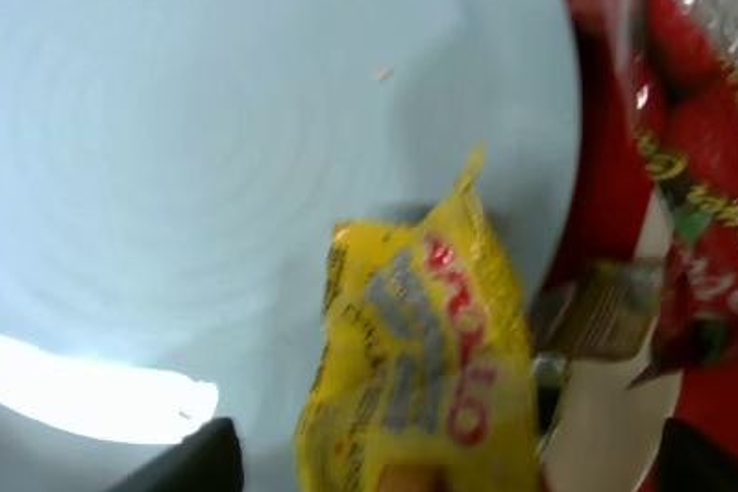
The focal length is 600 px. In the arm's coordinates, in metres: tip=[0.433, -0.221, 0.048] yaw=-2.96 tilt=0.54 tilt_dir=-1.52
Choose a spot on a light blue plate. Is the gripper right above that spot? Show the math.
Light blue plate: pixel (180, 80)
Where the gripper would land: (432, 393)
Offset right in the image ≈ -0.062 m
Offset up in the image ≈ 0.074 m
Image right, in the arm's axes = (cos(yaw), sin(yaw)) = (cos(-2.96), sin(-2.96)) = (-0.984, -0.181)
Image up, in the arm's axes = (-sin(yaw), cos(yaw)) = (0.181, -0.984)
Move = offset right · image right + offset up · image up = -0.062 · (-0.984, -0.181) + 0.074 · (0.181, -0.984) = (0.074, -0.062) m
Goal = tip + move = (0.433, -0.221) + (0.074, -0.062) = (0.507, -0.283) m
Length of the move = √(0.074² + (-0.062)²) = 0.097 m
Lined up (within 0.02 m)? 0.097 ≥ 0.02, so no
